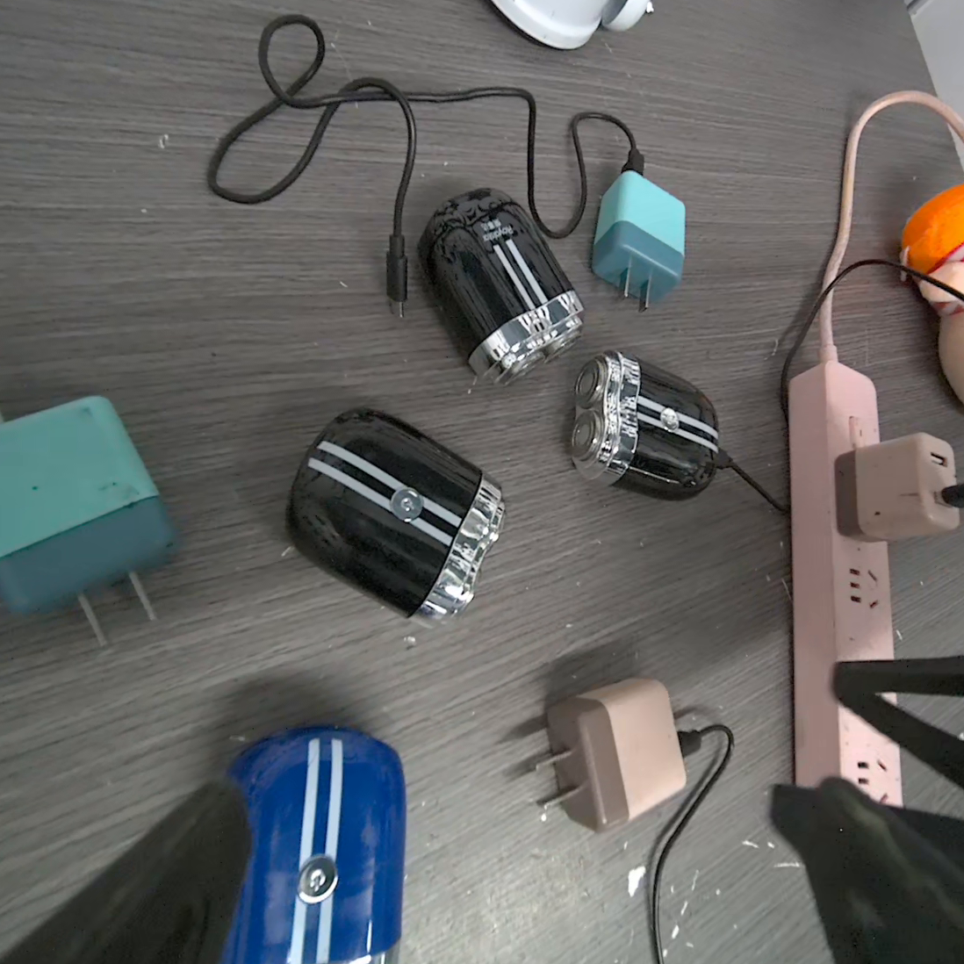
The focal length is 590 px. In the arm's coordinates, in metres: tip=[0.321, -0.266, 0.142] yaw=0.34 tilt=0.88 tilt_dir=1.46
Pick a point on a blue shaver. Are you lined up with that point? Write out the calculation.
Blue shaver: pixel (320, 851)
Going straight down, the gripper lands at: (371, 752)
Offset right in the image: about -0.013 m
Offset up in the image: about -0.022 m
Image right, in the arm's axes = (cos(yaw), sin(yaw)) = (cos(0.34), sin(0.34)) = (0.943, 0.333)
Image up, in the arm's axes = (-sin(yaw), cos(yaw)) = (-0.333, 0.943)
Move = offset right * image right + offset up * image up = -0.013 * (0.943, 0.333) + (-0.022) * (-0.333, 0.943) = (-0.005, -0.025) m
Goal = tip + move = (0.321, -0.266) + (-0.005, -0.025) = (0.316, -0.291) m
Length of the move = sqrt((-0.005)^2 + (-0.025)^2) = 0.025 m
Lined up (within 0.02 m)? 0.025 >= 0.02, so no
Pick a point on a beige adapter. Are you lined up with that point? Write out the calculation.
Beige adapter: pixel (898, 485)
Going straight down, the gripper lands at: (371, 752)
Offset right in the image: about 0.234 m
Offset up in the image: about 0.099 m
Image right, in the arm's axes = (cos(yaw), sin(yaw)) = (cos(0.34), sin(0.34)) = (0.943, 0.333)
Image up, in the arm's axes = (-sin(yaw), cos(yaw)) = (-0.333, 0.943)
Move = offset right * image right + offset up * image up = 0.234 * (0.943, 0.333) + 0.099 * (-0.333, 0.943) = (0.188, 0.171) m
Goal = tip + move = (0.321, -0.266) + (0.188, 0.171) = (0.509, -0.095) m
Length of the move = sqrt(0.188^2 + 0.171^2) = 0.254 m
Lined up (within 0.02 m)? 0.254 >= 0.02, so no
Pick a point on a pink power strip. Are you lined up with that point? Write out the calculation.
Pink power strip: pixel (832, 558)
Going straight down, the gripper lands at: (371, 752)
Offset right in the image: about 0.231 m
Offset up in the image: about 0.072 m
Image right, in the arm's axes = (cos(yaw), sin(yaw)) = (cos(0.34), sin(0.34)) = (0.943, 0.333)
Image up, in the arm's axes = (-sin(yaw), cos(yaw)) = (-0.333, 0.943)
Move = offset right * image right + offset up * image up = 0.231 * (0.943, 0.333) + 0.072 * (-0.333, 0.943) = (0.194, 0.145) m
Goal = tip + move = (0.321, -0.266) + (0.194, 0.145) = (0.515, -0.121) m
Length of the move = sqrt(0.194^2 + 0.145^2) = 0.242 m
Lined up (within 0.02 m)? 0.242 >= 0.02, so no
